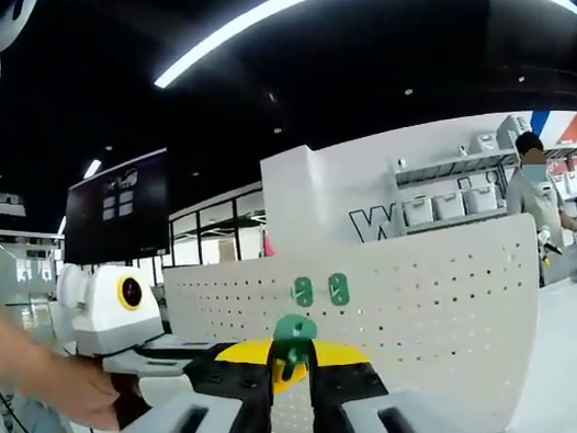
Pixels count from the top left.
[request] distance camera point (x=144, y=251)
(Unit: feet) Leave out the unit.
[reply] 2.0
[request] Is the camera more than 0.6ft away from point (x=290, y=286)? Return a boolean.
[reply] True
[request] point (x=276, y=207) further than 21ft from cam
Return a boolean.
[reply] False
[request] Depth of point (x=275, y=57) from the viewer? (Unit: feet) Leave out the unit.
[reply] 5.9
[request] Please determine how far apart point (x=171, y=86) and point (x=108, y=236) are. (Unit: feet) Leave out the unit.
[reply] 4.8
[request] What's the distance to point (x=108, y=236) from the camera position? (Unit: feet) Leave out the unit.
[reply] 2.1
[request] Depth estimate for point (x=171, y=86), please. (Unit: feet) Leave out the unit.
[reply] 4.9
